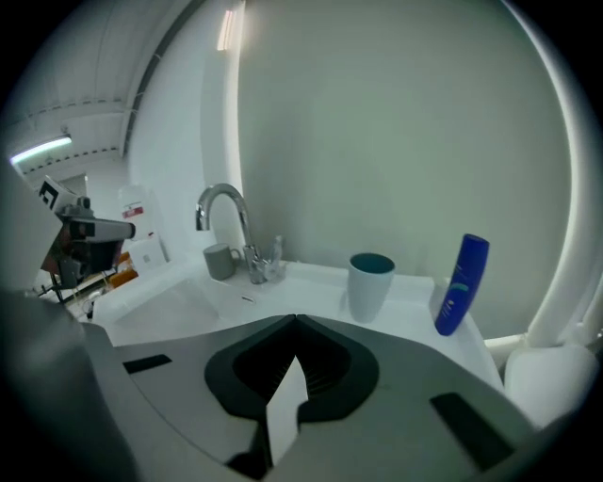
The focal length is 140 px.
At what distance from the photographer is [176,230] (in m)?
0.666

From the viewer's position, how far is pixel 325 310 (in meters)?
0.285

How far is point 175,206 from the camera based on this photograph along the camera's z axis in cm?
59.2

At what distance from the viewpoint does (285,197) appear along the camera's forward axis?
1.573 ft

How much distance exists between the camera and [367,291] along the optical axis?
216mm

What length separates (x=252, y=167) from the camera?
1.626 feet

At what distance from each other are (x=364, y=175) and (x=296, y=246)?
0.327 metres

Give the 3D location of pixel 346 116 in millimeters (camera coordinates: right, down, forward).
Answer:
(128, -358, 312)

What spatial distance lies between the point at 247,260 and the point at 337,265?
29.4 centimetres

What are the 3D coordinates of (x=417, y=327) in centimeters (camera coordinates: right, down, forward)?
(22.2, 15.9, 20.0)

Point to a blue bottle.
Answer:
(460, 283)

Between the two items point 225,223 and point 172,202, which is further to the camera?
point 172,202

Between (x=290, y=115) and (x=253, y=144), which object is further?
(x=253, y=144)

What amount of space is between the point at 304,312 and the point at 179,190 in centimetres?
74.4

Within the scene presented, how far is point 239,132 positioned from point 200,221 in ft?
1.662

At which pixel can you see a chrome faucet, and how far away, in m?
[252,260], 0.354 m

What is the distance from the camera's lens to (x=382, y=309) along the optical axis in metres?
0.261

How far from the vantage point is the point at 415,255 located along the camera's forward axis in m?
0.355

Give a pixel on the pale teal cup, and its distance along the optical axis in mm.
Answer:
(370, 285), 208 mm
